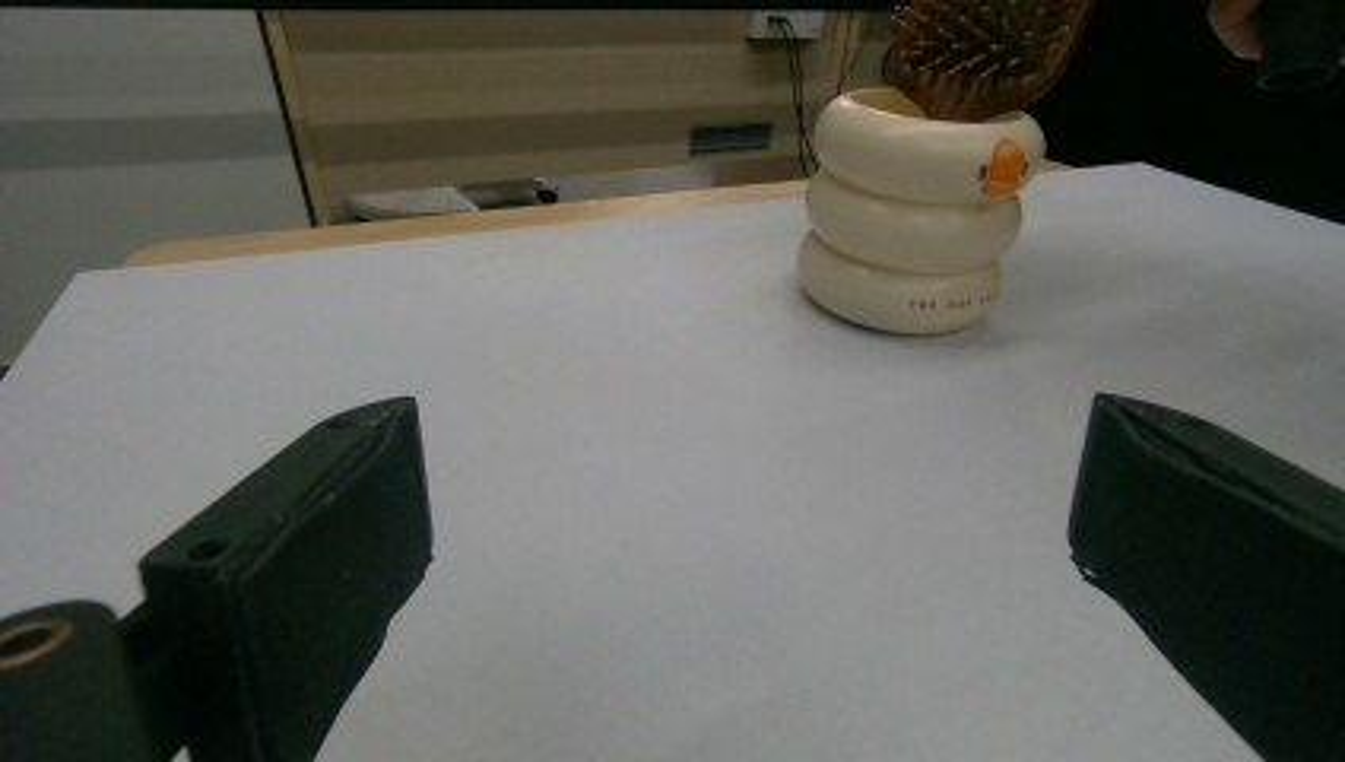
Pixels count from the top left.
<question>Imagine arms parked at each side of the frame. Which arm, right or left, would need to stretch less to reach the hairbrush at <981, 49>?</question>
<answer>right</answer>
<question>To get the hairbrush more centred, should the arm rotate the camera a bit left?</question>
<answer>no</answer>
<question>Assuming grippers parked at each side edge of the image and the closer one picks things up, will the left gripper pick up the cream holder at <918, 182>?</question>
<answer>no</answer>
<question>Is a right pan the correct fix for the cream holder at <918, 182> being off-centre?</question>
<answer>yes</answer>
